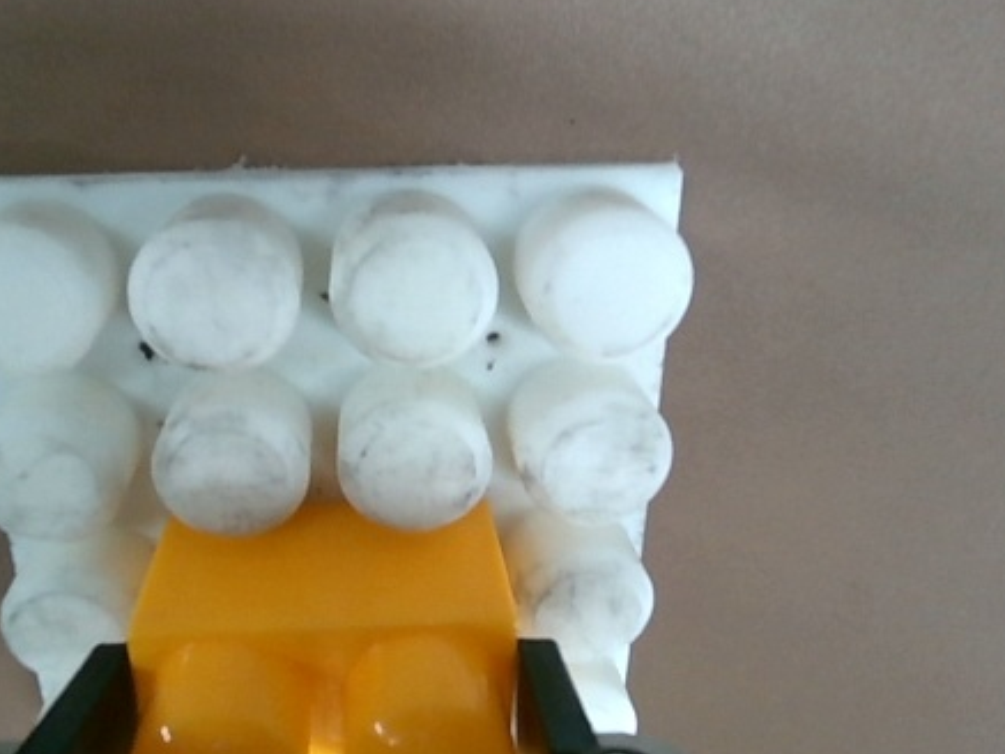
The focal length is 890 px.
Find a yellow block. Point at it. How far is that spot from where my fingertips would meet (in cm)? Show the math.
Where the fingertips would meet: pixel (328, 677), depth ≈ 16.4 cm
Yellow block: pixel (325, 665), depth ≈ 14.3 cm
Forward = object depth - fingertip depth = 14.3 - 16.4 = -2.1 cm
Right of the fingertips ≈ 0.1 cm
Down from the fingertips ≈ -1.0 cm
Distance = √(forward² + right² + down²) = √((-2.1)² + 0.1² + (-1.0)²) = 2.3 cm
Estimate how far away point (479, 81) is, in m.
0.154
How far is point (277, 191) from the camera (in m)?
0.154
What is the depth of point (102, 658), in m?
0.147
